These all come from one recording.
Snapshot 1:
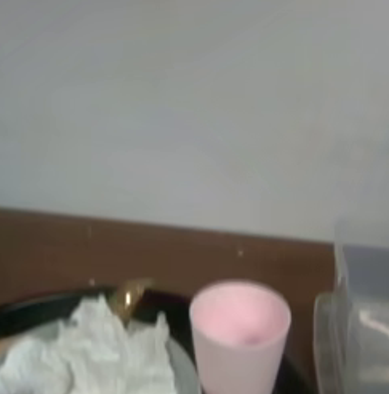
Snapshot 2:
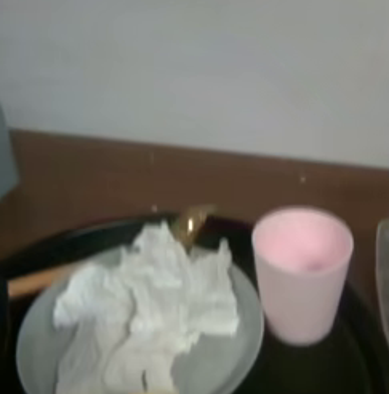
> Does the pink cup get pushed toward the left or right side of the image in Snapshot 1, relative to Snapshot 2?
left
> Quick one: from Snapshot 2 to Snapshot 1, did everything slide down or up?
down
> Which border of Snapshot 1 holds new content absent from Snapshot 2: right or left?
right
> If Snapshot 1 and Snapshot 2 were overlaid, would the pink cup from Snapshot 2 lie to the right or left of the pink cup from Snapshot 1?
right
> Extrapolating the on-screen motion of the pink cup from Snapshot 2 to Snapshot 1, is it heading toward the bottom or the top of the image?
the bottom
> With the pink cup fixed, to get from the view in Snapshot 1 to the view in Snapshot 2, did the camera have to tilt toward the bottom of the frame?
yes
